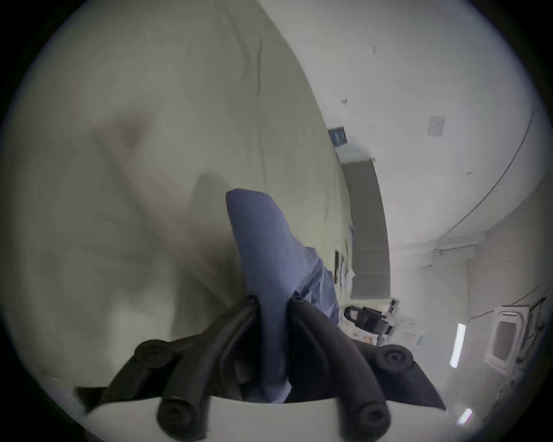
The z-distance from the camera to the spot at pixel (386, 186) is 1630mm.
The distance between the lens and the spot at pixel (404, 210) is 2015mm.
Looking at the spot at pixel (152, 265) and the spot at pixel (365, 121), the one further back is the spot at pixel (365, 121).
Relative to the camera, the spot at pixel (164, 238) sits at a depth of 91mm.
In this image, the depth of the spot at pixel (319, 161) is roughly 519mm.
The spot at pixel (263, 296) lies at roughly 92mm from the camera.
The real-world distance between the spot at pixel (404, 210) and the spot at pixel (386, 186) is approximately 798mm.
